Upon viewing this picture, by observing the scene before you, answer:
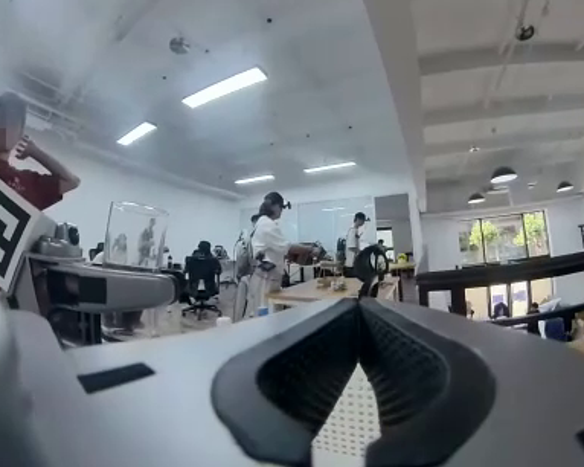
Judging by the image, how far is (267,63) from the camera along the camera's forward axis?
9.244 ft

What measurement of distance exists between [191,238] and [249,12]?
5.421 m

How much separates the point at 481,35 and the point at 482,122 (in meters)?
2.239

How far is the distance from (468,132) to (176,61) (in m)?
5.682

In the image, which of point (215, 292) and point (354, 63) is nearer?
point (354, 63)

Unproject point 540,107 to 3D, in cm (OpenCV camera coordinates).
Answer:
(462.1, -224.8, 229.8)

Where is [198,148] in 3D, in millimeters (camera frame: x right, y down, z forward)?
(-2495, -2084, 5816)

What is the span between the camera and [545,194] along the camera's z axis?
148.22 inches

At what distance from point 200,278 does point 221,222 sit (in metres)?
3.376

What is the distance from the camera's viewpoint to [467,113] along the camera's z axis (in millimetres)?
3148

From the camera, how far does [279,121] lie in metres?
4.394

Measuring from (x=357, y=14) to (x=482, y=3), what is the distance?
1.520 meters

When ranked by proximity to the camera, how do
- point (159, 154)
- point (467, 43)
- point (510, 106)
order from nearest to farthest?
point (467, 43) → point (510, 106) → point (159, 154)

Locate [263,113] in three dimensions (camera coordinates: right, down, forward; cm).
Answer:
(-65.1, -226.5, 417.3)

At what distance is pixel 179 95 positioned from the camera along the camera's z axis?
11.947 feet

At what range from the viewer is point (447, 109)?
3291 millimetres

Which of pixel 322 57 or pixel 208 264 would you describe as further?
pixel 208 264

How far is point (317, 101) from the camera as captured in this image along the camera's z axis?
3639 millimetres

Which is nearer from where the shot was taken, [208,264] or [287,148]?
[208,264]

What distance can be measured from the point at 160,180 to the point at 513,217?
9.099 meters

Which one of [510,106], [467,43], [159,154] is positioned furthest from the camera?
[159,154]

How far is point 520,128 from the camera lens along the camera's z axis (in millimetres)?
3100

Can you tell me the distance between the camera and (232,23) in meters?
2.147
